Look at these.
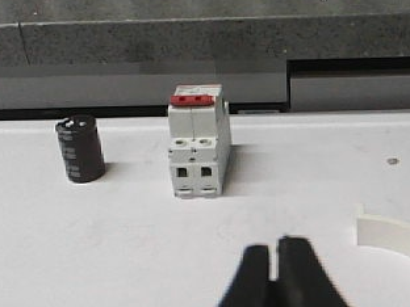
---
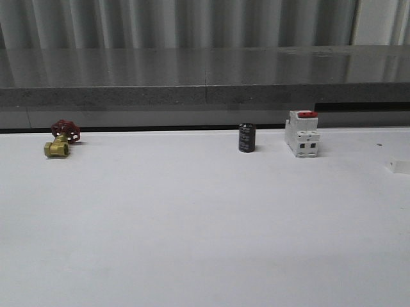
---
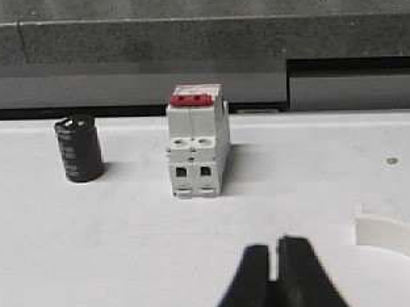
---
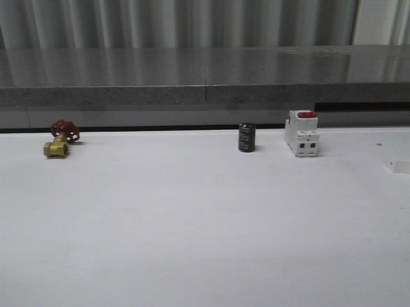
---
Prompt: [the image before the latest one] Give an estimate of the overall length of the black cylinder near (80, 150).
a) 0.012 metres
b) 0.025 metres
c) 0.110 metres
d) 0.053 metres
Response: d)

